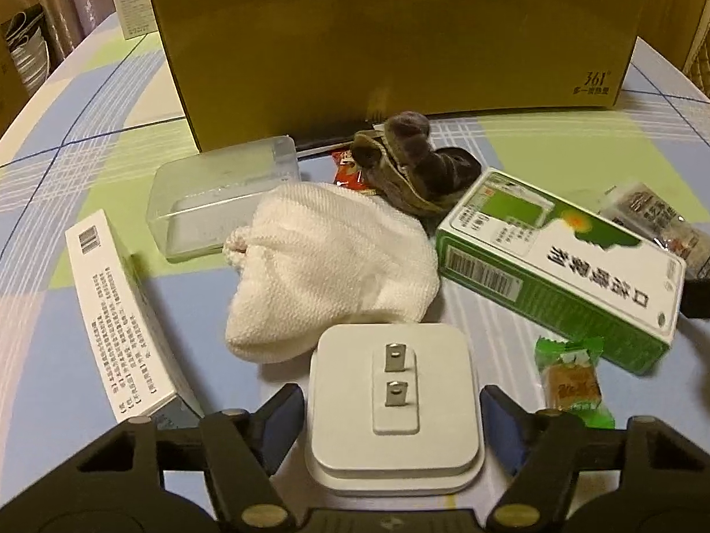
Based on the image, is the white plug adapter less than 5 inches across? yes
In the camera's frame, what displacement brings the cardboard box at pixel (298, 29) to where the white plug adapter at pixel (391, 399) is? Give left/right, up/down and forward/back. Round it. right: 2 inches, down: 7 inches, back: 3 inches
